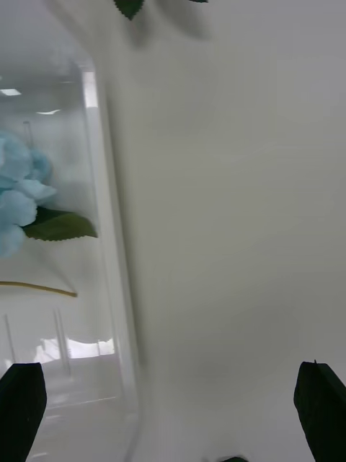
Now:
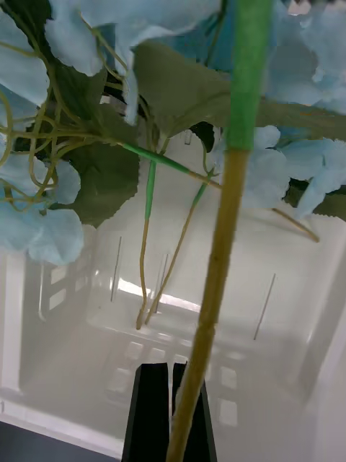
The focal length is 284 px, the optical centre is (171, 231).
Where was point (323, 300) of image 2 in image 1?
[110, 313]
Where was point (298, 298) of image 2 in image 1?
[89, 319]
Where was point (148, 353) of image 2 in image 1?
out of view
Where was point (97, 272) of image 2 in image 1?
out of view
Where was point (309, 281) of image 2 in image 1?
[91, 301]
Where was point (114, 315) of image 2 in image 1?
out of view
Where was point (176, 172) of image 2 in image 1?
out of view
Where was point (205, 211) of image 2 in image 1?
out of view
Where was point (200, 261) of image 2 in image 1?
out of view
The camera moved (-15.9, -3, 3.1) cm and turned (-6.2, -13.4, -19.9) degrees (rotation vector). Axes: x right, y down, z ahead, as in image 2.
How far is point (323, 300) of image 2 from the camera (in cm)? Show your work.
Same point in image 1: (110, 313)
Lens distortion: small
With the camera's turn undone = (110, 313) rotated by (6.2, 13.4, 19.9) degrees = (159, 266)
Shift in x = 159 − 323 = -164 px
Pixels from centre = 159 − 171 = -12 px
Depth = (focal length × move right − pixels from centre × move ahead) / shift = (284 × (-15.9) − (-12) × 3.1) / (-164) = (-4515.6 − (-37.2)) / (-164) = -4478.4 / (-164) = 27.3 cm
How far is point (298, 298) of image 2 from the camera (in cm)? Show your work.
Same point in image 1: (89, 319)
Lens distortion: small
With the camera's turn undone = (89, 319) rotated by (6.2, 13.4, 19.9) degrees = (139, 264)
Shift in x = 139 − 298 = -159 px
Pixels from centre = 139 − 171 = -32 px
Depth = (focal length × move right − pixels from centre × move ahead) / shift = (284 × (-15.9) − (-32) × 3.1) / (-159) = (-4515.6 − (-99.2)) / (-159) = -4416.4 / (-159) = 27.8 cm
